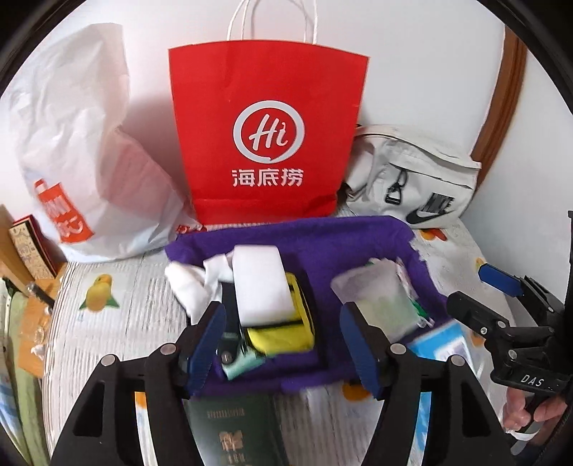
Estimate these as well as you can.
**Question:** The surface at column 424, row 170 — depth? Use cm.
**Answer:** 30 cm.

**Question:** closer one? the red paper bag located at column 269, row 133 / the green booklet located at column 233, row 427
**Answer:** The green booklet, by the look of it.

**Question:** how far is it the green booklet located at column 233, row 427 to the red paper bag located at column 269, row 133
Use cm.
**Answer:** It's about 30 cm.

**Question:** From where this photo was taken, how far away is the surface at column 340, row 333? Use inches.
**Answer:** Somewhere near 10 in.

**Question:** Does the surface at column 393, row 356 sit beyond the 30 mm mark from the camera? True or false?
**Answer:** true

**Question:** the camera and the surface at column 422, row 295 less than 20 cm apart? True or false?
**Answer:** false

